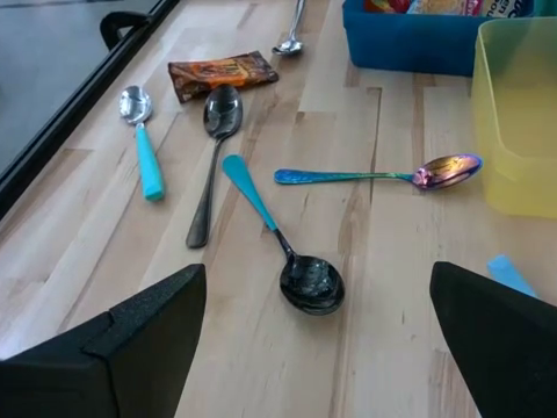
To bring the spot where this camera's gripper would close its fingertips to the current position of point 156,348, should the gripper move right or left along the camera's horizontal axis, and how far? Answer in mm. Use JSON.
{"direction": "left", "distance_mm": 37}

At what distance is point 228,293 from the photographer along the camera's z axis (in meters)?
0.286

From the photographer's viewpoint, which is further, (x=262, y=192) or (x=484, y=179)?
(x=262, y=192)

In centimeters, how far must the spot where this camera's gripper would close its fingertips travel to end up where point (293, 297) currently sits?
15.2

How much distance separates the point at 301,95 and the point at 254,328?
0.273 metres

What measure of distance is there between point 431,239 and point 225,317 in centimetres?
16.6

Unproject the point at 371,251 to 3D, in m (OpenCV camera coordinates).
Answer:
(0.072, 0.033, 0.288)

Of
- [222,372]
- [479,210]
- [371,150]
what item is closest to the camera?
[222,372]

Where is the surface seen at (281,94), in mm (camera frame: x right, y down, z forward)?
(3, -133, 437)

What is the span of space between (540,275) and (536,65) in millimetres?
232

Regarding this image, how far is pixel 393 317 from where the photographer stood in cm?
25.3

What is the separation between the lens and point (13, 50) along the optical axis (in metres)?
2.915

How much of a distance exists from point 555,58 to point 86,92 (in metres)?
0.531

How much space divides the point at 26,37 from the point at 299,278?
372.5 centimetres

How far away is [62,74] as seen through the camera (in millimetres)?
2545

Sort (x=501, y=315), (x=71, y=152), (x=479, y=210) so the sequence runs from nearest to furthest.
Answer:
(x=501, y=315)
(x=479, y=210)
(x=71, y=152)

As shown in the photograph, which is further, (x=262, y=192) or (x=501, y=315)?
(x=262, y=192)

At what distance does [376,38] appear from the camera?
1.345ft

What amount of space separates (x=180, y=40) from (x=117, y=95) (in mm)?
143

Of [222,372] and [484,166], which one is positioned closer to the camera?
[222,372]

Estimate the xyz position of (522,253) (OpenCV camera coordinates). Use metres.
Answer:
(0.177, 0.032, 0.267)

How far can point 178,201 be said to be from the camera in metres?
0.355

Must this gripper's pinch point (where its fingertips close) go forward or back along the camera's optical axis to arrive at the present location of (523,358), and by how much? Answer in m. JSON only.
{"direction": "back", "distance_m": 0.040}

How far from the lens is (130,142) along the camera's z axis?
0.425m

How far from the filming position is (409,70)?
427 millimetres

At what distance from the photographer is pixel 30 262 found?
337 mm

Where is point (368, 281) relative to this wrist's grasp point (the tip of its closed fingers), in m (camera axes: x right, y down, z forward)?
(0.053, 0.033, 0.163)
